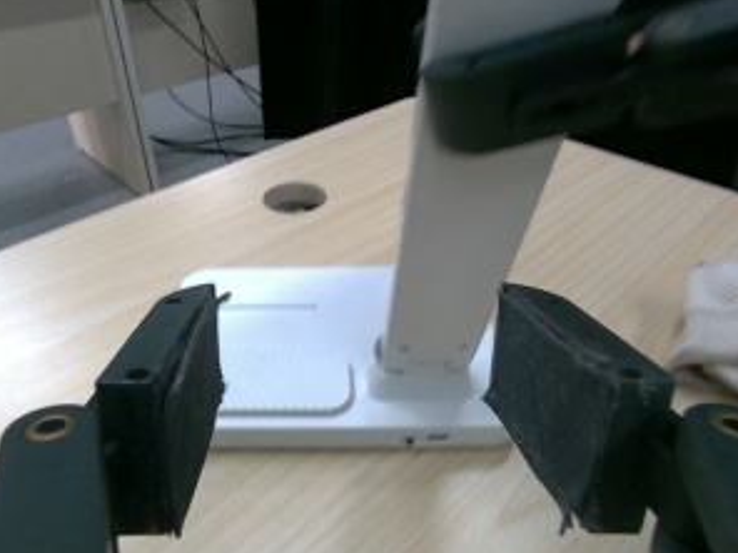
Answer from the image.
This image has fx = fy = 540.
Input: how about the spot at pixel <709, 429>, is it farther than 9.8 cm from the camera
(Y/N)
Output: N.
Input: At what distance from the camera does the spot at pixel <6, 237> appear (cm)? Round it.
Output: The depth is 149 cm.
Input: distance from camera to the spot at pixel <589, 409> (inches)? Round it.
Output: Roughly 3 in from the viewpoint.
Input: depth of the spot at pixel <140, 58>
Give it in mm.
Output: The depth is 1431 mm.
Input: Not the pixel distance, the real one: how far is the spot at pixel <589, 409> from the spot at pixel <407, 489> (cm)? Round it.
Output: About 17 cm, straight-line.
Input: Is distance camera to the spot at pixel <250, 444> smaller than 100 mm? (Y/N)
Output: N.
